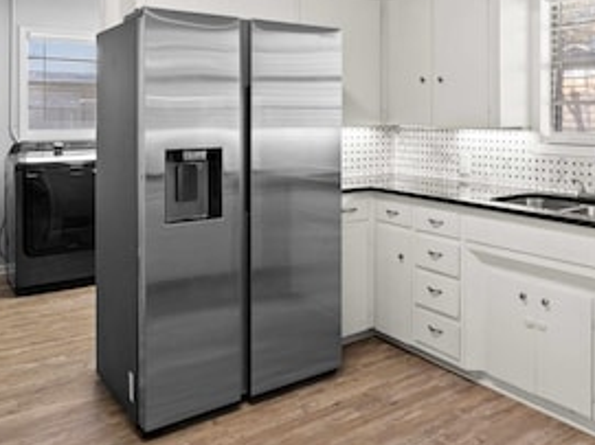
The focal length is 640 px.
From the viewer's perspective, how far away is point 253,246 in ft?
10.4

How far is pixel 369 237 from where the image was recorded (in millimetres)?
3973

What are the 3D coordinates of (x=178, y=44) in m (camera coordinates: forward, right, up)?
(2.81, -0.51, 0.78)

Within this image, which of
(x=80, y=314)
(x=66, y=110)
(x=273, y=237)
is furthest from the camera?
(x=66, y=110)

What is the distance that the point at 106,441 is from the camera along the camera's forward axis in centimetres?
293

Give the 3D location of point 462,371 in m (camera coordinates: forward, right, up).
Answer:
(3.42, 0.90, -0.80)

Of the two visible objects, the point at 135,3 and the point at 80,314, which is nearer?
the point at 135,3

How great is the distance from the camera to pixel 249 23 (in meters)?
3.05

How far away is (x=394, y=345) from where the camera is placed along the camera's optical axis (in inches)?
156

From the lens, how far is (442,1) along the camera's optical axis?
376cm

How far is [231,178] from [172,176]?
0.89 ft

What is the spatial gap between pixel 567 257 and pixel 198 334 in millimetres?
1707

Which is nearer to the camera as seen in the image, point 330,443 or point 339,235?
point 330,443

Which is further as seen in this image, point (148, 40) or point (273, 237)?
point (273, 237)

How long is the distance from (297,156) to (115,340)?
1268 mm

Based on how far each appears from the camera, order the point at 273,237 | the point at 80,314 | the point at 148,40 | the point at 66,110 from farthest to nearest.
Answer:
the point at 66,110, the point at 80,314, the point at 273,237, the point at 148,40

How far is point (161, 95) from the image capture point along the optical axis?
2.79 m

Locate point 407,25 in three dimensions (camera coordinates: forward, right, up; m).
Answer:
(4.06, 0.73, 1.30)

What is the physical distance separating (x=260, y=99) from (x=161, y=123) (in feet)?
1.73

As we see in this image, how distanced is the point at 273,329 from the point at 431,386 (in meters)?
0.89

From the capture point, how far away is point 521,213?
2943mm

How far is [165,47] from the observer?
9.10ft

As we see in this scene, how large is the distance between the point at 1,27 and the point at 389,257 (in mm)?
4134
